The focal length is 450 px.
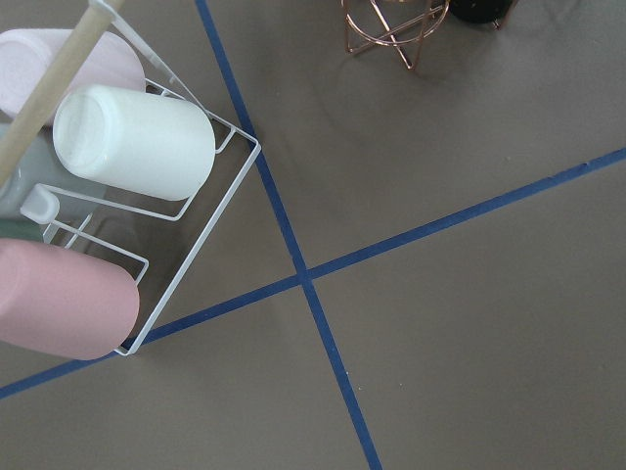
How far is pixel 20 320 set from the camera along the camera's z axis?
27.6cm

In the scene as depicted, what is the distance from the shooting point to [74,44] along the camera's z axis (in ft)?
0.740

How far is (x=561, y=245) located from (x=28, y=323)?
0.404 meters

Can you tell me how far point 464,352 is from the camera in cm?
38.4

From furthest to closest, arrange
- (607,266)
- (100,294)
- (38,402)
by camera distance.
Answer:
(38,402) → (607,266) → (100,294)

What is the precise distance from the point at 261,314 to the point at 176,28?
0.938 feet

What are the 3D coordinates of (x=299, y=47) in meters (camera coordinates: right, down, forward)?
(-0.013, -0.178, 0.426)

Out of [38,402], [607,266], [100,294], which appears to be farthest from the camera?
[38,402]

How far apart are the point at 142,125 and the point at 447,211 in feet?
0.841

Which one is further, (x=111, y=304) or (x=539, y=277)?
(x=539, y=277)

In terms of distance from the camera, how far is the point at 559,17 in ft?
1.339

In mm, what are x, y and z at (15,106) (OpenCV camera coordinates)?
(-177, -78, 269)

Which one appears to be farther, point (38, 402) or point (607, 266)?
point (38, 402)

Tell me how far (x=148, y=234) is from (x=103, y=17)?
227 mm

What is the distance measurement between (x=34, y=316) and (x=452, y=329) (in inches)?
12.22

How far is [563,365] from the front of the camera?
0.376 meters

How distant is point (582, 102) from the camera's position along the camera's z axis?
15.67 inches

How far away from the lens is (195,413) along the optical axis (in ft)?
1.303

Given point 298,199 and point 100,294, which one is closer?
point 100,294

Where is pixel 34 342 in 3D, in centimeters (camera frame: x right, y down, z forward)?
(-18.1, 6.8, 29.4)

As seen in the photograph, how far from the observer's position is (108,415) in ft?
1.323

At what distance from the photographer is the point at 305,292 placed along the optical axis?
40.1 cm
